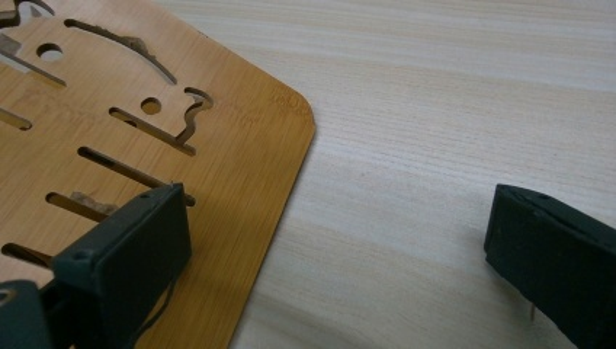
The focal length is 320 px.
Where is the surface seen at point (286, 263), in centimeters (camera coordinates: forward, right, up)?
(10.8, -0.7, -3.1)

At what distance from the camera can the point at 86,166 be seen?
83mm

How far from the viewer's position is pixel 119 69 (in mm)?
93

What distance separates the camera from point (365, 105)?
135 mm

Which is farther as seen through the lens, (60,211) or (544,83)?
(544,83)

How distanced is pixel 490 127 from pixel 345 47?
7.6 centimetres

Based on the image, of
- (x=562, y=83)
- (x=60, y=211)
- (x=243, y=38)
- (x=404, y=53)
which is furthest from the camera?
(x=243, y=38)

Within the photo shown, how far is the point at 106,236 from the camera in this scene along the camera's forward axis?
0.057 m

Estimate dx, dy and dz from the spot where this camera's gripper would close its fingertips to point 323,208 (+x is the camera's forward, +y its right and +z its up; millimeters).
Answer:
(3, -3, -6)

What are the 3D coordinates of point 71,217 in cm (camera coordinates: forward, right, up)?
(7.8, -5.8, -1.1)

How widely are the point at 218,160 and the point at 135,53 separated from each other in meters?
0.041

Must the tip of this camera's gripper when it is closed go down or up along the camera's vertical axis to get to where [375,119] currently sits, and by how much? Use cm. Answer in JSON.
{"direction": "up", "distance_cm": 2.9}

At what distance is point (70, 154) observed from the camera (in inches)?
3.22

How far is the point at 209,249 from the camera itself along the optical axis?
0.089 m

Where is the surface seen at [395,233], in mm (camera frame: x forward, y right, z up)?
(106, 30, -20)

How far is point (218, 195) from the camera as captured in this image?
9.4cm

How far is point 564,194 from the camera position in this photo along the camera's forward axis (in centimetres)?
10.3

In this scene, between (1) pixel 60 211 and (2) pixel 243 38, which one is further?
(2) pixel 243 38

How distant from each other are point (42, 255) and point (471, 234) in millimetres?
119

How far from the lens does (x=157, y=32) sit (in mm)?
100

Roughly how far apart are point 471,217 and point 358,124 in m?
0.055

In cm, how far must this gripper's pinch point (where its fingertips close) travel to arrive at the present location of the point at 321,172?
1.3

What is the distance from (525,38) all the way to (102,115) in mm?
166

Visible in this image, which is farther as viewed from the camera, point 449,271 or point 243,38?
point 243,38

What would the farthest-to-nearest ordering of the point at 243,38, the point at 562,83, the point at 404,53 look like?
the point at 243,38 > the point at 404,53 > the point at 562,83

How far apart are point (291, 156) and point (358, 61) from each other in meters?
0.067

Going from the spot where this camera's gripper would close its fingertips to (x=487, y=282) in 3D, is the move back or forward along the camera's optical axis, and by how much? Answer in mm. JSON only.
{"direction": "back", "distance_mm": 18}
